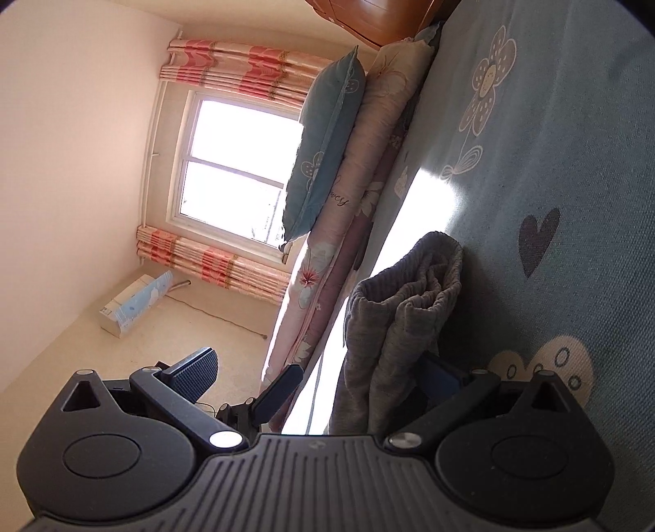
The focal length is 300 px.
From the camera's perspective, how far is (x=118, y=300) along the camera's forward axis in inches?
95.20

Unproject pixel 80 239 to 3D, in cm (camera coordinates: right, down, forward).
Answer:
(-209.9, -36.7, 207.7)

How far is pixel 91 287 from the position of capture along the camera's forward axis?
2.426 m

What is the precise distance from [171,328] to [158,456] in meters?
3.019

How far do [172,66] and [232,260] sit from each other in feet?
6.728

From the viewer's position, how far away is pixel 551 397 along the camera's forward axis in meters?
0.066

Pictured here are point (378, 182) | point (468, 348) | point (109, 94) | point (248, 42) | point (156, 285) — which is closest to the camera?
point (468, 348)

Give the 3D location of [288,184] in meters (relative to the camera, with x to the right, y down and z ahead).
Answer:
(-0.100, -0.334, 1.015)

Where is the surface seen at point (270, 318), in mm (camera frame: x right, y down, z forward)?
(-479, 385, 3100)

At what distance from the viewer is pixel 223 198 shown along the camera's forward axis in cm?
292.8

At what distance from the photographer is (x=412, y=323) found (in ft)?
0.364

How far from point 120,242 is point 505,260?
11.191 feet

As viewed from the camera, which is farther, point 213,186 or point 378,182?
point 213,186

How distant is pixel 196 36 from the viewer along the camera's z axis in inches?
77.66

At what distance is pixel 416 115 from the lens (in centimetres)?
72.2

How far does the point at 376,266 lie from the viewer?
60.2cm

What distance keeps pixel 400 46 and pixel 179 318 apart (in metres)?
2.919

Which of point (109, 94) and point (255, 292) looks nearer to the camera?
point (109, 94)

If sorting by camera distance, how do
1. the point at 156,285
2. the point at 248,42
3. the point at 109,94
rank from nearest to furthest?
the point at 109,94 < the point at 248,42 < the point at 156,285

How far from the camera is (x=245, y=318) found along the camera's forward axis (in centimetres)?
307.7

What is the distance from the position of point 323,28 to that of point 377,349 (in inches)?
98.86

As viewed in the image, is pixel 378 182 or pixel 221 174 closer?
pixel 378 182

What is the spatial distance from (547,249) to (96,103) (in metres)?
2.728
